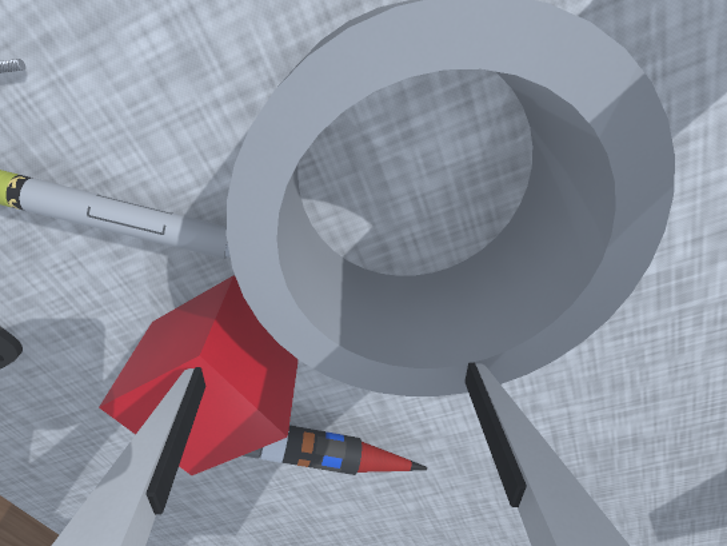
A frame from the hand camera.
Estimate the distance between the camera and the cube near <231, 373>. It's roughly 5.1 inches from the lens.
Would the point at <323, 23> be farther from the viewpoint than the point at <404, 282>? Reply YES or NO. NO.
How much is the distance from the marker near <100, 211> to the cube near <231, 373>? About 2.6 inches, straight-line.
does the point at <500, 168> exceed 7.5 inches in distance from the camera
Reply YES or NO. NO.
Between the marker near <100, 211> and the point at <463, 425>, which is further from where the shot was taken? The point at <463, 425> is further.
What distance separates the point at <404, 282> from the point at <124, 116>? roughly 4.2 inches
